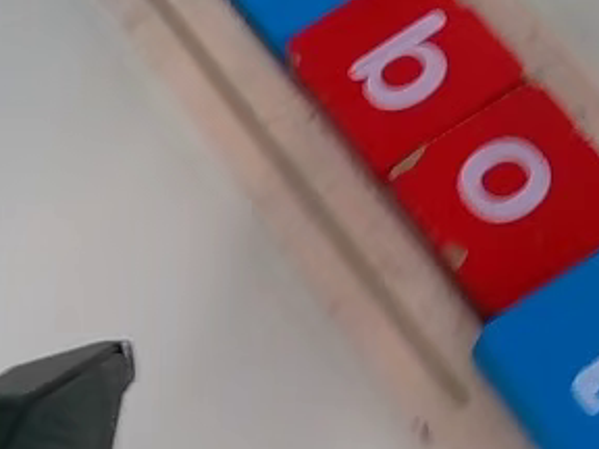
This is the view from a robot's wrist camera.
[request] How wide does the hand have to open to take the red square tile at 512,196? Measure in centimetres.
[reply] 3.3 centimetres.
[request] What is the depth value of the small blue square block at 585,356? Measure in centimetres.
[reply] 13.1 centimetres.
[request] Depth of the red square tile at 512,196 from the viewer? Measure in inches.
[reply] 5.6 inches.
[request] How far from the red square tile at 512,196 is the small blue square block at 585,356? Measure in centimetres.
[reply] 3.1 centimetres.
